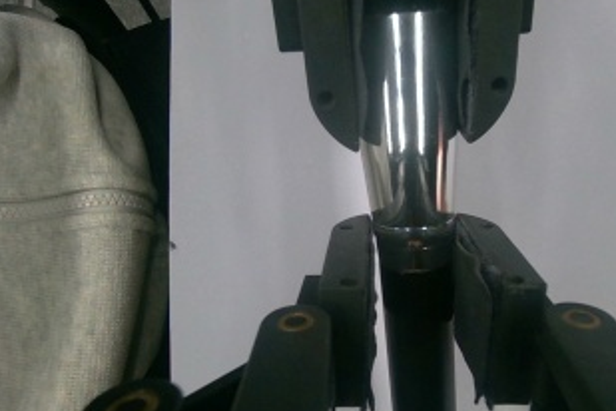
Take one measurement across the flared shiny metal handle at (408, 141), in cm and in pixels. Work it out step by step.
Actual size ≈ 4.5 cm
Edges: (408, 12), (408, 270)
Size in the image = 270 − 12 = 258 px
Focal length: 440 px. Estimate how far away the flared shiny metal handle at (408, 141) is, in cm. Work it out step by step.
Distance from the camera = focal length × actual size ÷ size in the image = 440 × 4.5 ÷ 258 = 7.7 cm
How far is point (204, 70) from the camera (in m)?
0.19
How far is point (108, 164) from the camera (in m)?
0.21
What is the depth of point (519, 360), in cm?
7.2
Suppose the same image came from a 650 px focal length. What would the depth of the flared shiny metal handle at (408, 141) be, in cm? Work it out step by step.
Distance from the camera = focal length × actual size ÷ size in the image = 650 × 4.5 ÷ 258 = 11.3 cm
